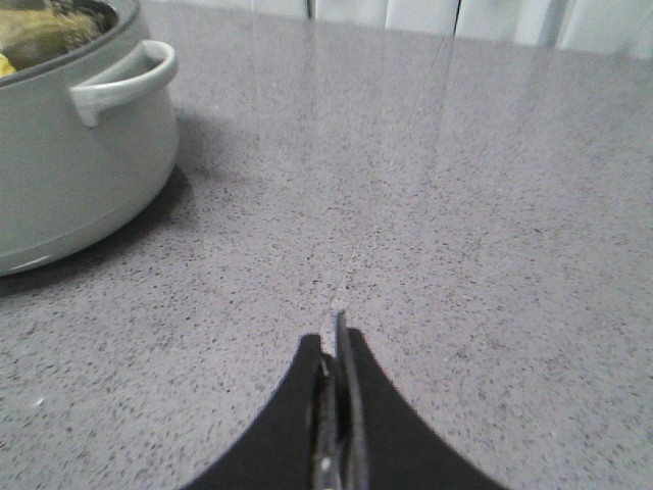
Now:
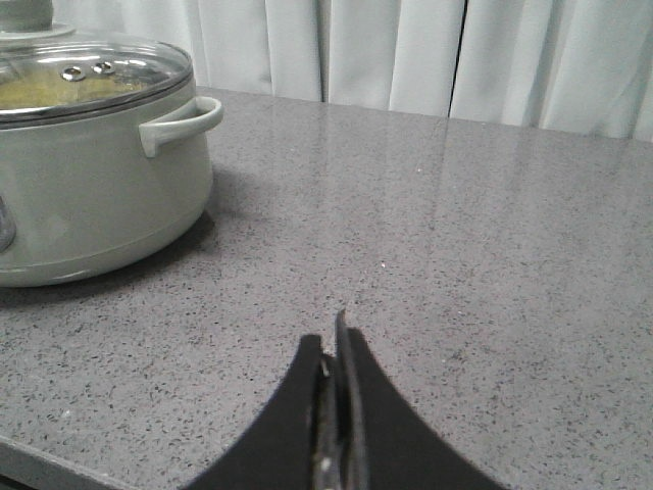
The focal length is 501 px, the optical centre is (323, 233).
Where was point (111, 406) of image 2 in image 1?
[70, 430]
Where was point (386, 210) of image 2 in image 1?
[381, 163]
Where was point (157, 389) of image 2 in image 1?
[121, 406]
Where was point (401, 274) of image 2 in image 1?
[398, 248]
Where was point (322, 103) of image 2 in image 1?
[309, 20]
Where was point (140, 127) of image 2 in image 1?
[73, 91]
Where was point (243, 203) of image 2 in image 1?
[218, 159]
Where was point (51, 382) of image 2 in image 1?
[2, 399]
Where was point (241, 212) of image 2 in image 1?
[216, 172]
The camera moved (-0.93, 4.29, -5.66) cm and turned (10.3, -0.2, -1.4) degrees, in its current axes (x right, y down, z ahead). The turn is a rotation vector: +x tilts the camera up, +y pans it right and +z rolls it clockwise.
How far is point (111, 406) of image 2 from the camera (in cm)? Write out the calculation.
Match in image 1: (70, 430)
Lens distortion: small
Without the rotation = (70, 430) rotated by (-10.3, 0.2, 1.4) degrees = (42, 536)
Disparity in y = 536 - 406 = 130 px
Pixels from centre = 536 - 233 = 303 px
Depth = (focal length * move down - pixels from centre * move ahead) / disparity = (501 * 4.29 - 303 * (-5.66)) / 130 = (2149.29 - (-1714.98)) / 130 = 3864.27 / 130 = 29.7 cm
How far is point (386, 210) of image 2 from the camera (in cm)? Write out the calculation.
Match in image 1: (381, 163)
Lens distortion: small
Without the rotation = (381, 163) rotated by (-10.3, 0.2, 1.4) degrees = (383, 255)
Disparity in y = 255 - 210 = 45 px
Pixels from centre = 255 - 233 = 22 px
Depth = (focal length * move down - pixels from centre * move ahead) / disparity = (501 * 4.29 - 22 * (-5.66)) / 45 = (2149.29 - (-124.52)) / 45 = 2273.81 / 45 = 50.5 cm
